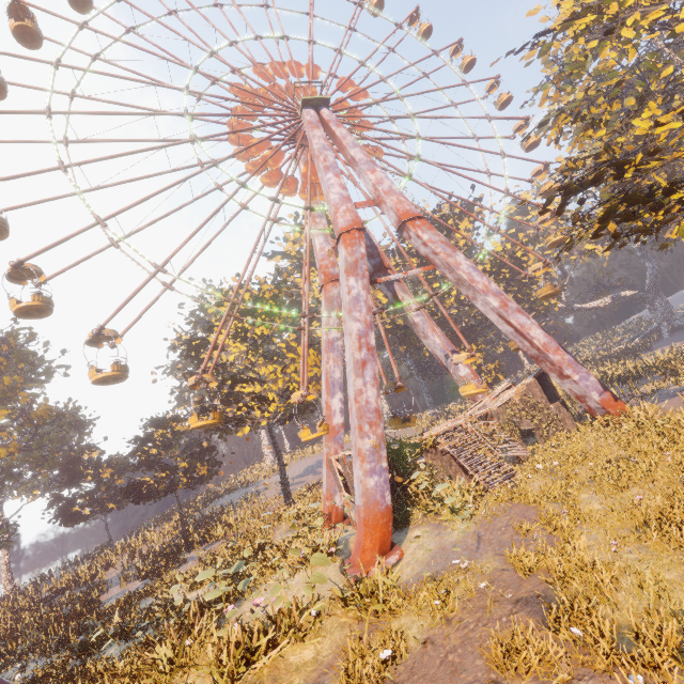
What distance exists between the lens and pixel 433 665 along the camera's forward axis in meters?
6.94

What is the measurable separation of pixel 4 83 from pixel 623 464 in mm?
39954

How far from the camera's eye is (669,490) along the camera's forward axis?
413 inches

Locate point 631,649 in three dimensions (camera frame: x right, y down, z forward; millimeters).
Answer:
(4649, 4941, 5500)

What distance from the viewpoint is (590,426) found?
18.6m

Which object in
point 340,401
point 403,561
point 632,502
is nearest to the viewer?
point 632,502

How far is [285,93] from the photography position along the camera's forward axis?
26.0m

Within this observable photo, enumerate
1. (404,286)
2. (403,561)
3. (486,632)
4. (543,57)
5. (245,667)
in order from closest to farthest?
(486,632), (245,667), (403,561), (543,57), (404,286)

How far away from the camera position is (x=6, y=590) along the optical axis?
36.7 metres

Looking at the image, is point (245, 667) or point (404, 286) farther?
point (404, 286)

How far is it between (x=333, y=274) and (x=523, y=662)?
22.4 meters

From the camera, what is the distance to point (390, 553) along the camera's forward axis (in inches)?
517

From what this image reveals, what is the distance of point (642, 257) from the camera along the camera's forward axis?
52.9 metres

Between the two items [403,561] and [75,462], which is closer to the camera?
[403,561]

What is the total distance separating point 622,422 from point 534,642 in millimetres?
14650

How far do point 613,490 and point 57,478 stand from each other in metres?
57.2

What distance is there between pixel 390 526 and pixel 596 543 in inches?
274

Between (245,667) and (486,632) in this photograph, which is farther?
(245,667)

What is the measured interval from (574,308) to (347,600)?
199 feet

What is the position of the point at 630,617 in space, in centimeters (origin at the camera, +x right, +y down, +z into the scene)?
(511, 488, 607)

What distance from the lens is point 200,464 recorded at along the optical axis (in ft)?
104

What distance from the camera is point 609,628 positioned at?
592cm

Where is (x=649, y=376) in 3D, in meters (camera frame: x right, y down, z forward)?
(23.09, 2.61, 25.70)
